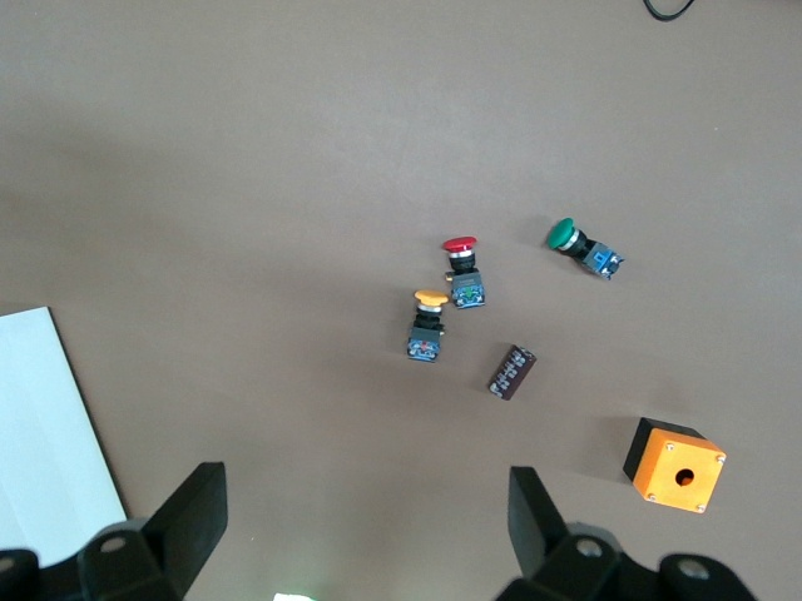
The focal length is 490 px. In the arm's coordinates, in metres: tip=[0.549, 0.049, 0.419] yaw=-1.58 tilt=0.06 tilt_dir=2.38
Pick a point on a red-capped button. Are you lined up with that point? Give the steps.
Red-capped button: pixel (458, 244)
Where the gripper would land: (406, 294)
Offset right in the image ≈ 0.058 m
Offset up in the image ≈ 0.060 m
Image right, in the arm's axes = (cos(yaw), sin(yaw)) = (cos(-1.58), sin(-1.58)) = (-0.009, -1.000)
Image up, in the arm's axes = (-sin(yaw), cos(yaw)) = (1.000, -0.009)
Move = offset right × image right + offset up × image up = 0.058 × (-0.009, -1.000) + 0.060 × (1.000, -0.009) = (0.059, -0.059) m
New position = tip + move = (0.549, 0.049) + (0.059, -0.059) = (0.608, -0.010) m
Distance to move = √(0.059² + (-0.059)²) = 0.083 m
Lined up (within 0.02 m)? 0.083 ≥ 0.02, so no
